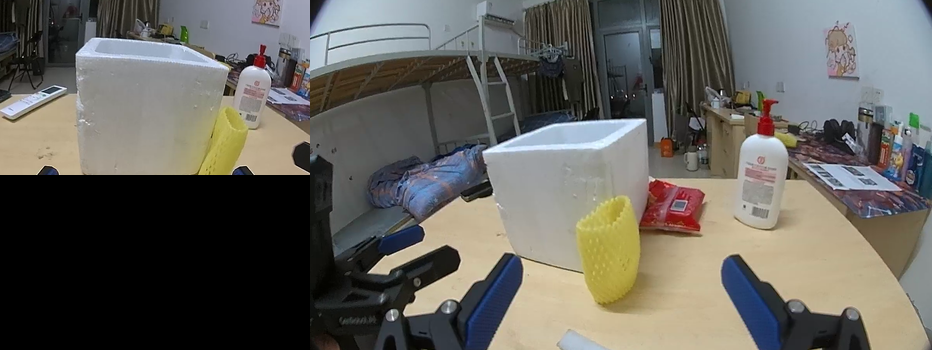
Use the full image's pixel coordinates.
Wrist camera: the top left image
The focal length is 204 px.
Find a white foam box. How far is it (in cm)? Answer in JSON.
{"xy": [144, 116], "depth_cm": 22.6}
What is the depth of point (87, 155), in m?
0.240
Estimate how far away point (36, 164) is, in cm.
25.9
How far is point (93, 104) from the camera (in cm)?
21.2
